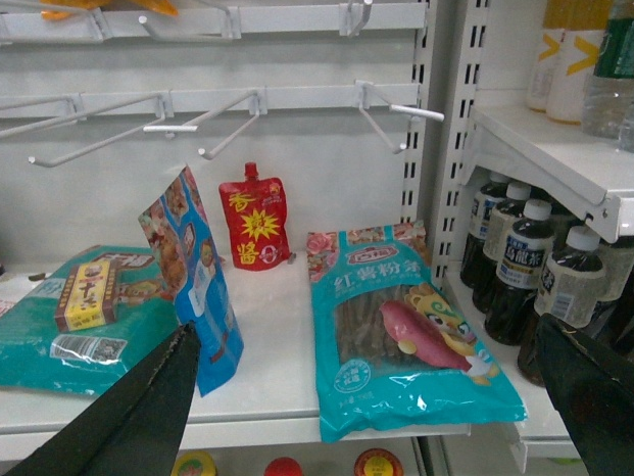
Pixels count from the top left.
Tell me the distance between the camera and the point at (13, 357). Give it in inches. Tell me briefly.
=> Around 17.6 in.
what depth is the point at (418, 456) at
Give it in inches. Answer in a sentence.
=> It's roughly 28.5 in from the lens.
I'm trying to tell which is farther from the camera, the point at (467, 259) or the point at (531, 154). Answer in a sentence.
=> I think the point at (467, 259).
